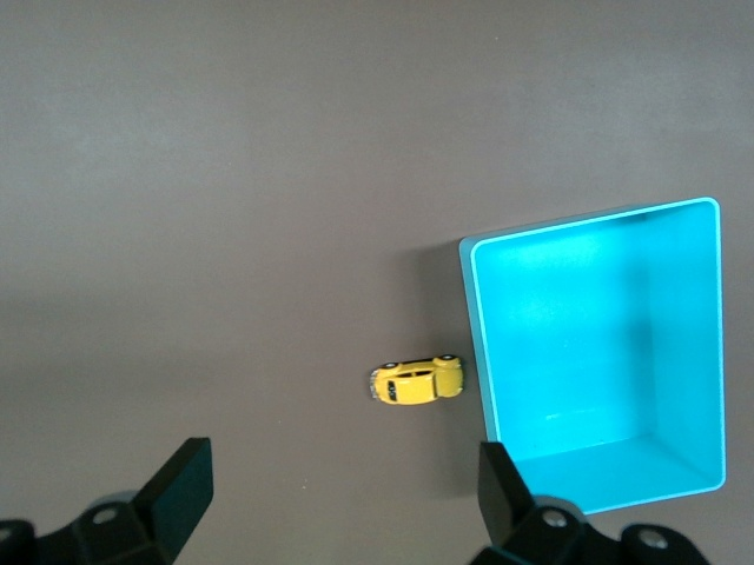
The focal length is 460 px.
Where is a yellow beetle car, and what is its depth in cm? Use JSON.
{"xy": [420, 381], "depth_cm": 52.8}
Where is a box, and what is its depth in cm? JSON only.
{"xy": [595, 308], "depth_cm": 55.1}
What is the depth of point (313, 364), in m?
0.55
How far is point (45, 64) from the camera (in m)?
0.47
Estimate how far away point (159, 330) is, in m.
0.53
